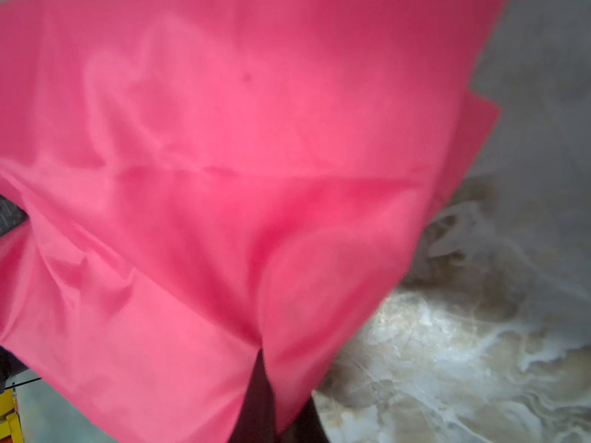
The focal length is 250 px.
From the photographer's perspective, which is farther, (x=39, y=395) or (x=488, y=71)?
(x=39, y=395)

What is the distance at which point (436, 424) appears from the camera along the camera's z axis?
0.140 metres

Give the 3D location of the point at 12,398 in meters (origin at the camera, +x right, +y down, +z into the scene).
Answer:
(-0.704, 0.411, 0.569)

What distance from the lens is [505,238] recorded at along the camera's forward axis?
11.7 centimetres

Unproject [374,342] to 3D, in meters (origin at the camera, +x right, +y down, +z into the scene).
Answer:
(0.045, 0.066, 0.149)

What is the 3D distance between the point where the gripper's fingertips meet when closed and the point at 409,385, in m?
0.091

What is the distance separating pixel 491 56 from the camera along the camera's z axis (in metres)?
0.110

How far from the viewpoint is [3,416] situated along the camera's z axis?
0.585 m

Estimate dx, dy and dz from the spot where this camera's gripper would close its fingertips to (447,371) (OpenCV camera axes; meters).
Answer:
(0.084, 0.022, 0.039)

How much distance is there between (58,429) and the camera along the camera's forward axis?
433mm

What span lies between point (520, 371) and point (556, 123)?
10.1 centimetres

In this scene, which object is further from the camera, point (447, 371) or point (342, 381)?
point (342, 381)

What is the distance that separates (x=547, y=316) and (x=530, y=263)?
22mm

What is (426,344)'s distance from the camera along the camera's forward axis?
0.137 meters

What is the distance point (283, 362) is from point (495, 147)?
0.121 metres

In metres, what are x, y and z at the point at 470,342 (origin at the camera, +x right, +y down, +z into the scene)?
(0.085, 0.055, 0.128)

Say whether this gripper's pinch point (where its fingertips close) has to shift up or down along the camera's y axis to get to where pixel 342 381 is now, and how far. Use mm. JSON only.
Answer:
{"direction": "down", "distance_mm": 45}

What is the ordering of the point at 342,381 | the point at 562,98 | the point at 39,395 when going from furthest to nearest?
the point at 39,395
the point at 342,381
the point at 562,98

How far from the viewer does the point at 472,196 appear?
0.120 metres

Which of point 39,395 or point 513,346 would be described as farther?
point 39,395

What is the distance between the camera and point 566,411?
0.116m

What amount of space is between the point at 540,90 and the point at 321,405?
194 mm

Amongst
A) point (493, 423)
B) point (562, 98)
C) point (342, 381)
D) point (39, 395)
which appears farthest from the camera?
point (39, 395)

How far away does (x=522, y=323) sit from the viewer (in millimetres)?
118

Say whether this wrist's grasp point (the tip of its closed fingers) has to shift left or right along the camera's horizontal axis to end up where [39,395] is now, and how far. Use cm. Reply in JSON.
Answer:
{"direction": "left", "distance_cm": 50.5}

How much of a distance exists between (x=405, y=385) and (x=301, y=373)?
95 millimetres
